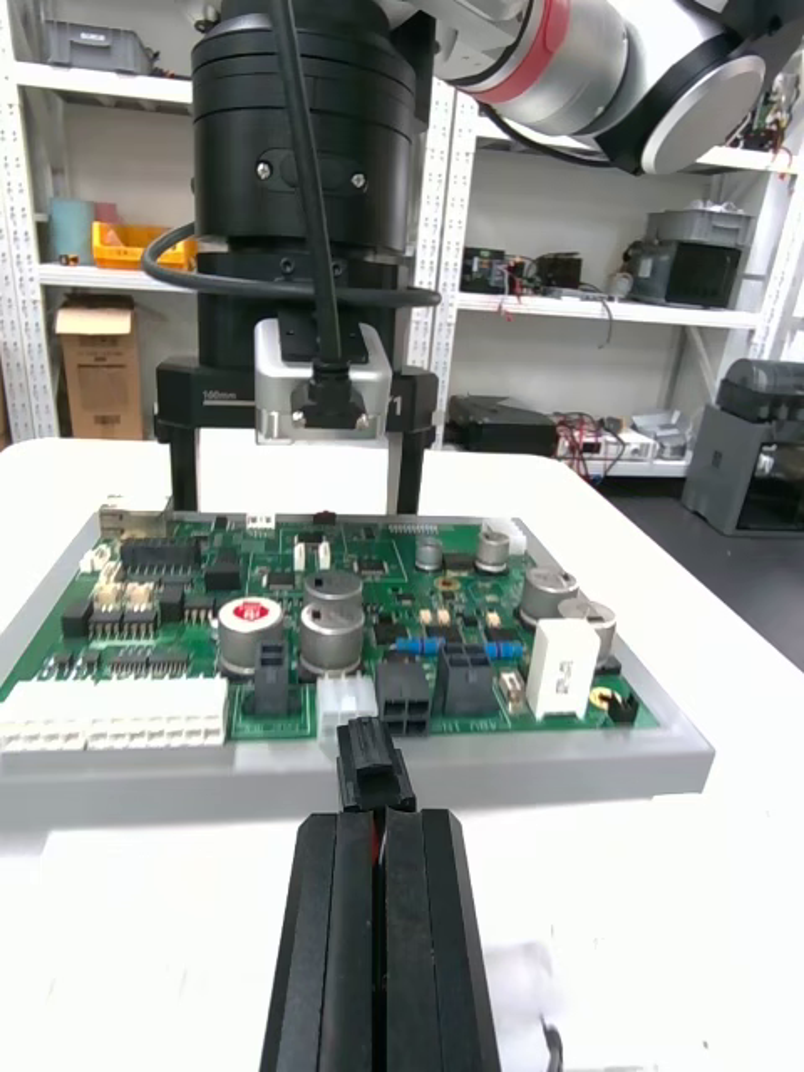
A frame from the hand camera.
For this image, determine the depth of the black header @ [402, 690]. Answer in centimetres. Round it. 16 centimetres
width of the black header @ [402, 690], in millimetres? 13 millimetres
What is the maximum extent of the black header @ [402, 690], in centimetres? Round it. 2 centimetres
